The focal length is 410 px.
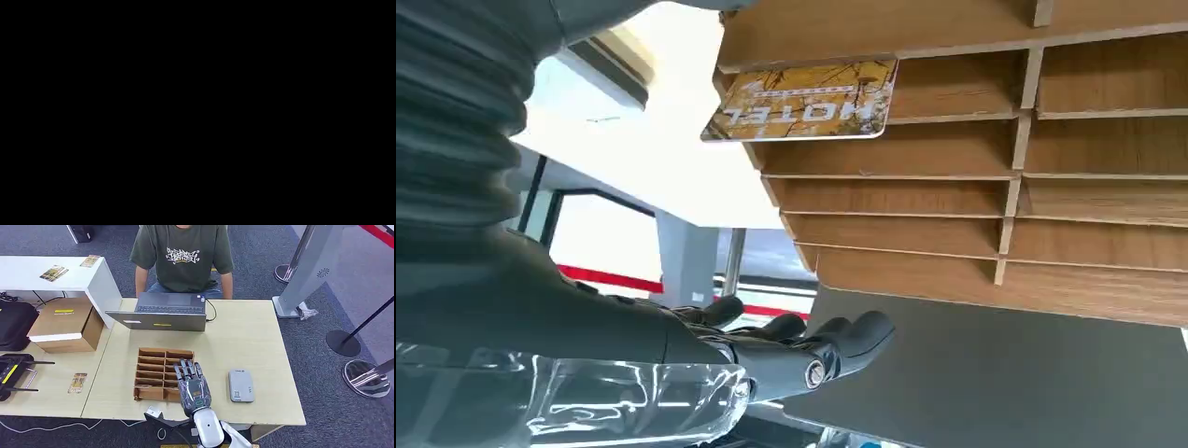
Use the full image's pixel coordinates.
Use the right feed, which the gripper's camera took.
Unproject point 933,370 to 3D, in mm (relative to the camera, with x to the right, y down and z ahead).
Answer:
(103, 104, 294)

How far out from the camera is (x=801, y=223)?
214mm

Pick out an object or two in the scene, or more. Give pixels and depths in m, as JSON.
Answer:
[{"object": "card", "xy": [803, 99], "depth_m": 0.120}]

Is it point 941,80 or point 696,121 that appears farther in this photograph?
point 696,121

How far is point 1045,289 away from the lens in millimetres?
195

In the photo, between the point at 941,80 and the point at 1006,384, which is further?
the point at 1006,384

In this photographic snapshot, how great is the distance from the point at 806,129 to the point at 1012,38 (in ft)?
0.20

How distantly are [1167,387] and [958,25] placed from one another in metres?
0.28

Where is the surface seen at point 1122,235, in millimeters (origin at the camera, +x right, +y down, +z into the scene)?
(138, 3, 167)

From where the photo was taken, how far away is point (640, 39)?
10.30 inches

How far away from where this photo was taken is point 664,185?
0.55 m

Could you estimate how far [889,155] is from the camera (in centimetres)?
16.3

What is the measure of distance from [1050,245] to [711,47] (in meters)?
0.22

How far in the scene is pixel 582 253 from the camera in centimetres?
325.7

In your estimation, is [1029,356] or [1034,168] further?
[1029,356]

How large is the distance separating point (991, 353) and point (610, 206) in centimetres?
362.8

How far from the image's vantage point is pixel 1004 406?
10.60 inches

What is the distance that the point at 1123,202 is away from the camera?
0.15 m
